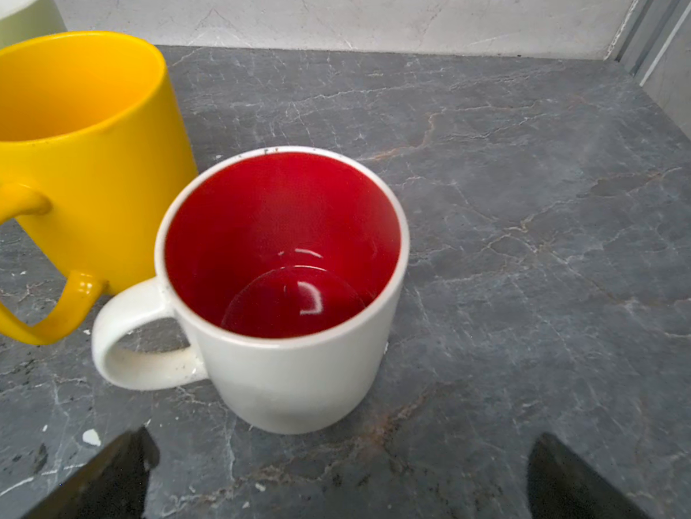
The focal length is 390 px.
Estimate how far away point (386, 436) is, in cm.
16.9
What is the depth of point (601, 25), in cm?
41.5
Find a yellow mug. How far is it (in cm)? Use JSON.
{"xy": [60, 118], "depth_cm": 19.0}
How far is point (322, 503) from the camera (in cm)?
15.4
